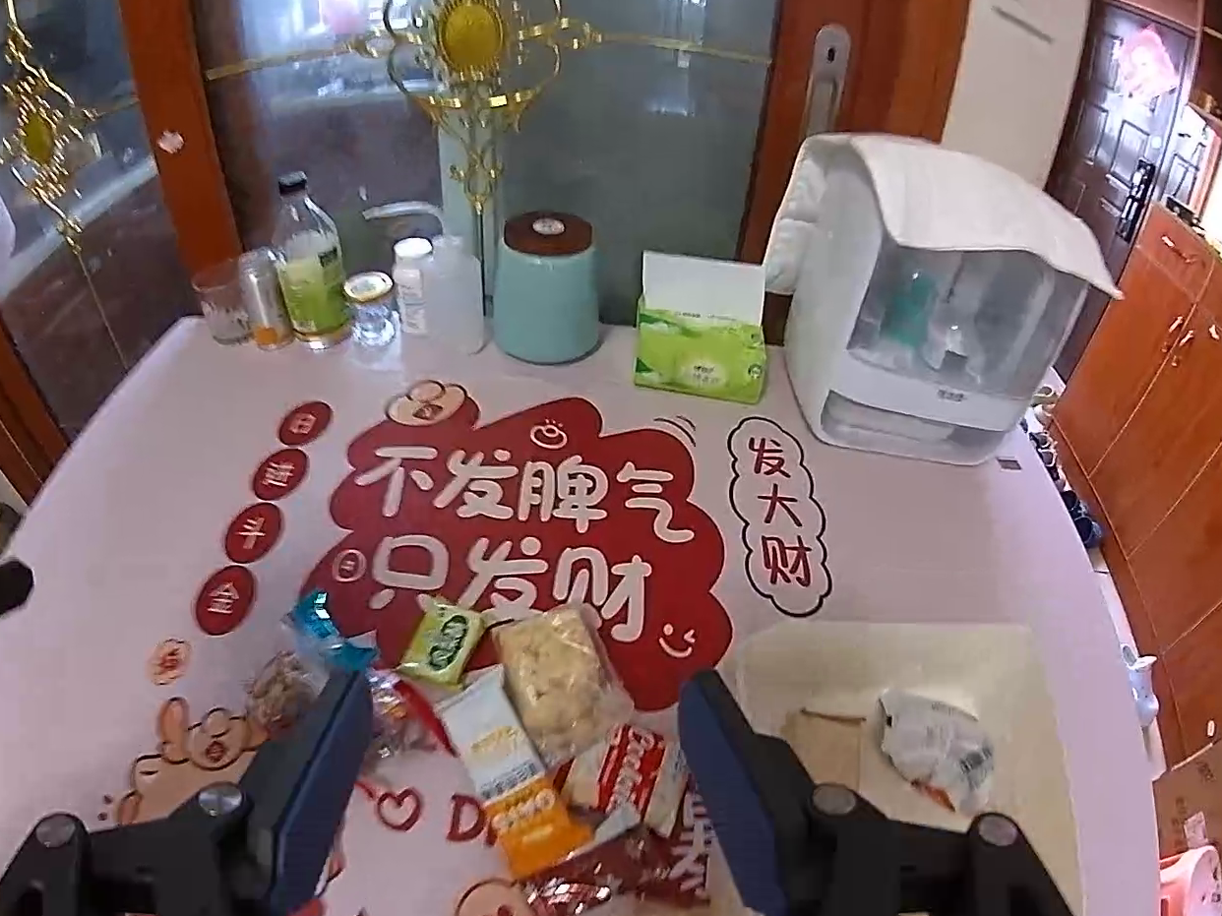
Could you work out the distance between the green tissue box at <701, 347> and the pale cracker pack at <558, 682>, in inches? 13.7 in
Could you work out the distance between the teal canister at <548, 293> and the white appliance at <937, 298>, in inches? 14.1 in
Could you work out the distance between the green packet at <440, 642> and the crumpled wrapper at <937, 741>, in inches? 13.1 in
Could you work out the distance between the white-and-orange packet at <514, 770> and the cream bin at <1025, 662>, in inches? 14.3 in
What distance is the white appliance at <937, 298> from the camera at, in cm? 39.9 cm
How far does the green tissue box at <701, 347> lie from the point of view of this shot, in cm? 53.5 cm
